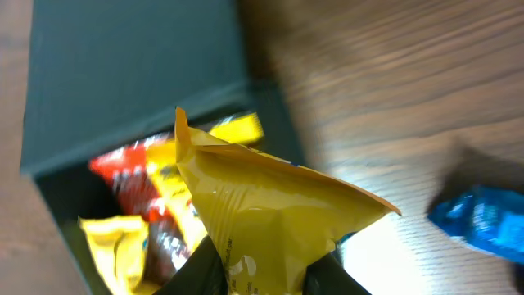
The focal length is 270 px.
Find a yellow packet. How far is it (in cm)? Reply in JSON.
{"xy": [117, 233], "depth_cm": 21.5}
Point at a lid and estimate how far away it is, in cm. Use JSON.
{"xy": [133, 57], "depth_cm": 18.2}
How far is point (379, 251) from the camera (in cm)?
23.0
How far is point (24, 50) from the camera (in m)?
0.277
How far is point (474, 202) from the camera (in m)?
0.166
